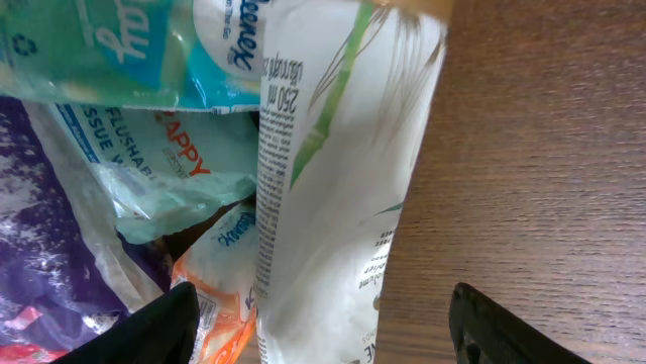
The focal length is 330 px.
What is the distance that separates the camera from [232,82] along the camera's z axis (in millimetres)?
101

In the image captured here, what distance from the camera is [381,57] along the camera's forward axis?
7.5 centimetres

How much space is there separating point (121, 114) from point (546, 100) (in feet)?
0.462

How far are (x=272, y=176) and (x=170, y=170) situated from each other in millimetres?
48

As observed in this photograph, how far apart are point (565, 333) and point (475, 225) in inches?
2.20

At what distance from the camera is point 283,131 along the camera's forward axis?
81mm

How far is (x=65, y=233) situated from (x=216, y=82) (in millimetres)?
82

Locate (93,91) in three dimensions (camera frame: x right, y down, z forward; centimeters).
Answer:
(-6.3, -2.5, 9.0)

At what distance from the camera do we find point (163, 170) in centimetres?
11.3

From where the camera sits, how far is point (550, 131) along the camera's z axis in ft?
0.359

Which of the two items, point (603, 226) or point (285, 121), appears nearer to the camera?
point (285, 121)

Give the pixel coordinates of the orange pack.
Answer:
[217,293]

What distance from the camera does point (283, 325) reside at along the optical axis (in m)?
0.099

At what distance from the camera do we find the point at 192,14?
0.090 metres

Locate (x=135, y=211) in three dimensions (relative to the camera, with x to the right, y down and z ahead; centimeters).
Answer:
(-6.7, 1.1, 11.9)

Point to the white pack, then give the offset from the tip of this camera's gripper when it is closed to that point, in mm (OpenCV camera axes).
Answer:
[338,182], offset (5, -34, -7)

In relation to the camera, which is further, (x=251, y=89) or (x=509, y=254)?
(x=509, y=254)

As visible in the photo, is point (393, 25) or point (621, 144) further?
point (621, 144)

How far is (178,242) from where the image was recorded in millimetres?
169
